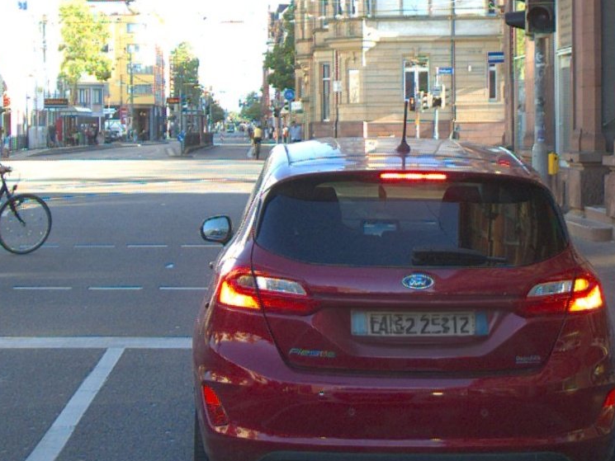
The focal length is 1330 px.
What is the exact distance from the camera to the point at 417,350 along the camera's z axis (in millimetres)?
4873

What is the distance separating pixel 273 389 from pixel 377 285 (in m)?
0.55

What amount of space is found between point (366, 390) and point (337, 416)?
16 cm

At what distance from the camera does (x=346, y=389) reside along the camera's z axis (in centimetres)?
483

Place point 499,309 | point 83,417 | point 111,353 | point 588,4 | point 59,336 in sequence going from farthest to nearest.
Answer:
point 588,4 > point 59,336 > point 111,353 > point 83,417 > point 499,309

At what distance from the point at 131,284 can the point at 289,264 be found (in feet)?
27.5

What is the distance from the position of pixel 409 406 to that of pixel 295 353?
0.45 m

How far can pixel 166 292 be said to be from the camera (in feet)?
41.6

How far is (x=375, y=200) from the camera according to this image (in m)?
4.94

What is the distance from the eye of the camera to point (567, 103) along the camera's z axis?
2039 centimetres

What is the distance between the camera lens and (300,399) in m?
4.81

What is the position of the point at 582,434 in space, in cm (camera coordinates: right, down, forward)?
(100, 71, 488)

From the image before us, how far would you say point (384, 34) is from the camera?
6299 cm

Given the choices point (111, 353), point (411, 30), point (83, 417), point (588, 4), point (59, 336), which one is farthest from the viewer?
point (411, 30)

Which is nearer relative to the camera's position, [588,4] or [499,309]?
[499,309]

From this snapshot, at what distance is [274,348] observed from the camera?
4958 millimetres

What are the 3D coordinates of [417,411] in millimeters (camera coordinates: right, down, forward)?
(395, 619, 4826)

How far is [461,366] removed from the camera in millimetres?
4882

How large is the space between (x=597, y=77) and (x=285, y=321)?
13.7 meters

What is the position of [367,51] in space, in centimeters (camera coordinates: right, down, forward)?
(288, -814, 6312)

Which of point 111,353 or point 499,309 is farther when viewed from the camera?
point 111,353

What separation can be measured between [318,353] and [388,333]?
0.27m

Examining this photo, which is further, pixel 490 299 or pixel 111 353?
pixel 111 353
